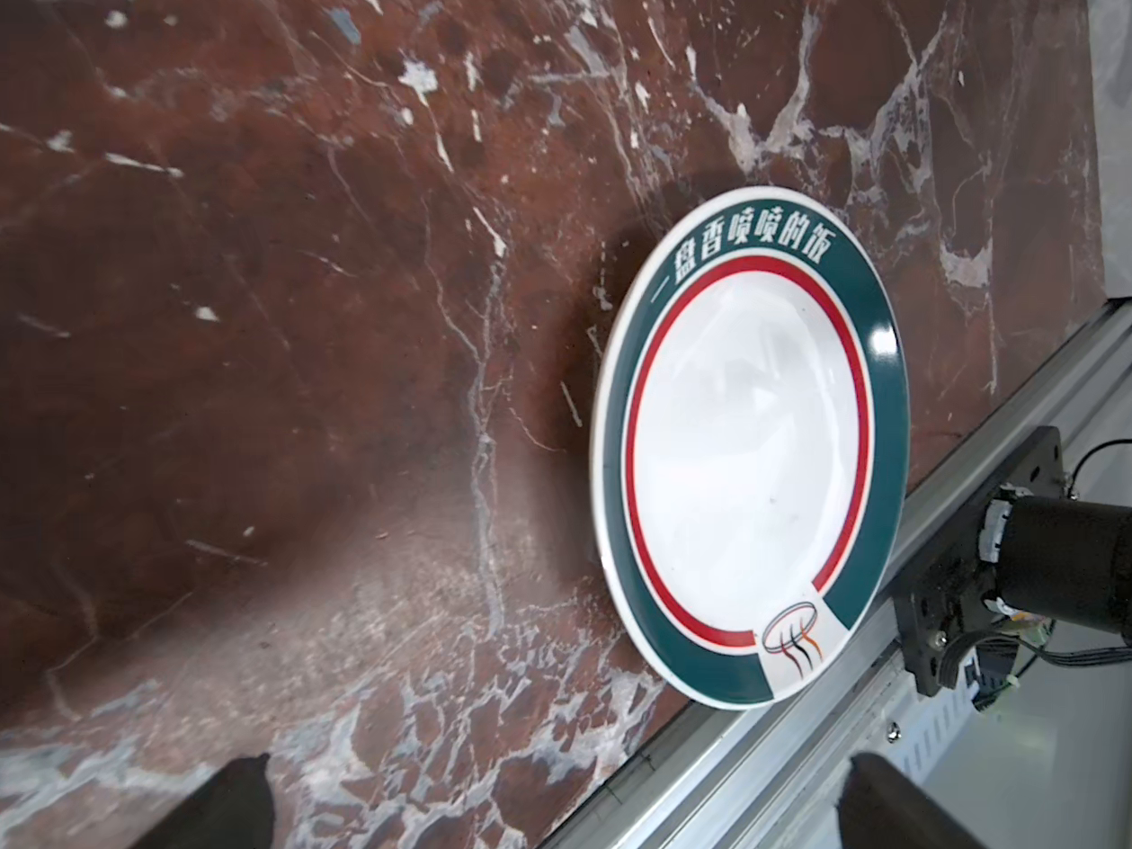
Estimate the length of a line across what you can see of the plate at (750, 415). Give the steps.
Actual size: about 17.9 cm
Edge pixels: (749, 188), (749, 707)
Size in the image = 707 - 188 = 519 px
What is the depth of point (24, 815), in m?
0.128
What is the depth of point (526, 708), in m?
0.196
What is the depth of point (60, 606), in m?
0.129
